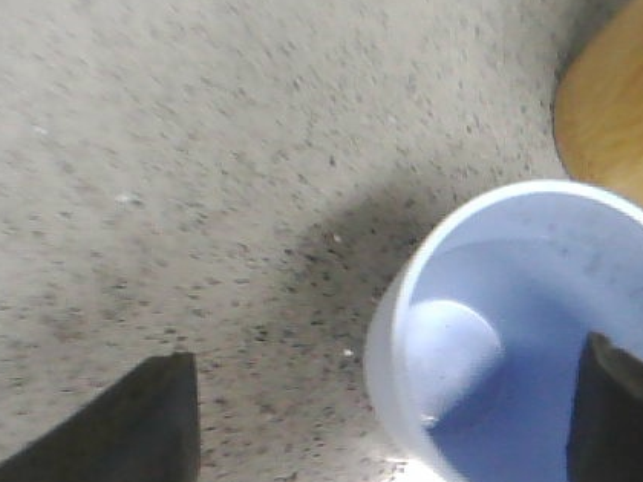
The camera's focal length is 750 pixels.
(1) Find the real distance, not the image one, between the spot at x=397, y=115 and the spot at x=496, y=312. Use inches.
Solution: 3.3 inches
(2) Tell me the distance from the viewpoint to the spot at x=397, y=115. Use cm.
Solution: 28.3 centimeters
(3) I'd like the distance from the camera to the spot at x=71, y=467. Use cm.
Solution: 8.2 centimeters
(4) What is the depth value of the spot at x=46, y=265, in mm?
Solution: 258 millimeters
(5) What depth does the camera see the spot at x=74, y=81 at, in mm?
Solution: 272 millimeters
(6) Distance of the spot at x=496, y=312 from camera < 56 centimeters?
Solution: yes
